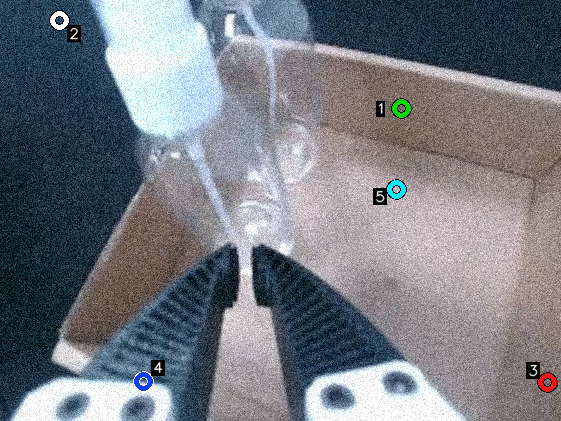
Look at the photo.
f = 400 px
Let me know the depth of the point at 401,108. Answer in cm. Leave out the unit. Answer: 17.5
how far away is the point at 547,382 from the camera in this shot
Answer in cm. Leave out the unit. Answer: 12.3
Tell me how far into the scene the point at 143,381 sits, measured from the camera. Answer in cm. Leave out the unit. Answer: 7.9
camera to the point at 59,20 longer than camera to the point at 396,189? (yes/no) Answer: Yes
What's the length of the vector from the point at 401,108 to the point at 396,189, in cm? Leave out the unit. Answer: 3.8
